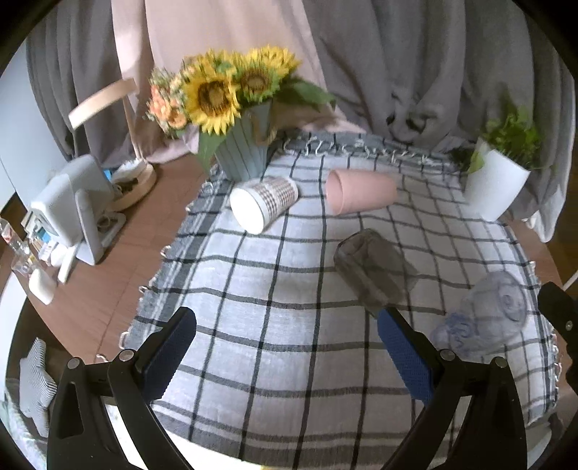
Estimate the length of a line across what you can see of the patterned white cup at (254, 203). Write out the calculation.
Actual size ≈ 10.2 cm
Endpoints: (237, 219), (284, 177)
Size in the image = √((284 − 237)² + (219 − 177)²) = 63 px
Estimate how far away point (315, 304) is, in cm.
26.3
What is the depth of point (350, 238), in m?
0.260
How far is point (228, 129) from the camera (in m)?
0.281
